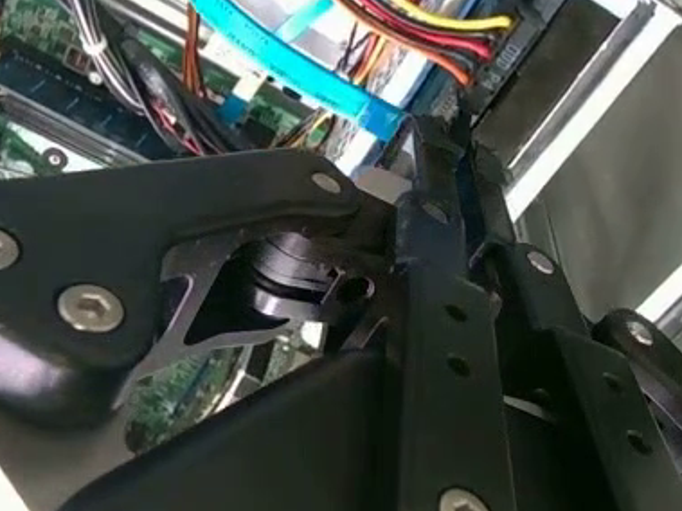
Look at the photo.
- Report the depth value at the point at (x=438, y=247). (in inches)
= 4.4
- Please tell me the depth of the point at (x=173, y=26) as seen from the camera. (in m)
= 0.310
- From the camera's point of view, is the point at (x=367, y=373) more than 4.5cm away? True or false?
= True
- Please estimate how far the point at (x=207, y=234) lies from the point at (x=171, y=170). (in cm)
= 1.2
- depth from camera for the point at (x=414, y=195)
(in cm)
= 12.0
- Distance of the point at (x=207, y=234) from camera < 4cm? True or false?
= False
